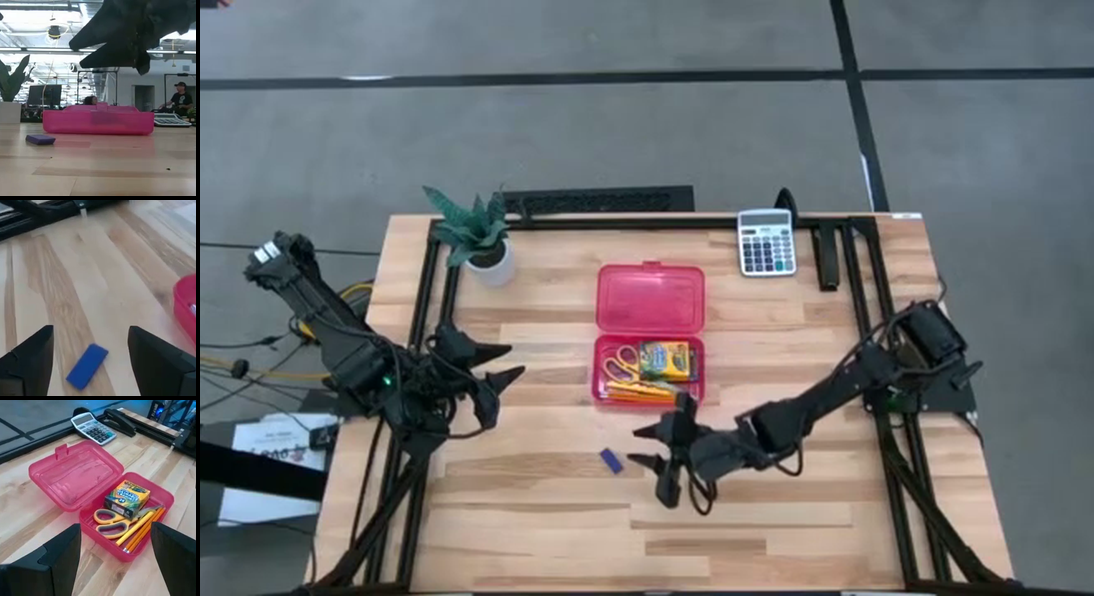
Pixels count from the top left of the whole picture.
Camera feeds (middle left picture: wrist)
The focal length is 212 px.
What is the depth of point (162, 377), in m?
0.071
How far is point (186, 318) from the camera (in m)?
0.213
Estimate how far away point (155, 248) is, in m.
0.326
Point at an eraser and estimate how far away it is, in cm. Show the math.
Location: (87, 366)
Edges: (73, 386), (101, 346)
Size in pixels = √((101 - 73)² + (386 - 346)²) = 49 px
Real size ≈ 5.1 cm
Depth = focal length · real size / size in pixels = 212 · 5.1 / 49 = 22.1 cm
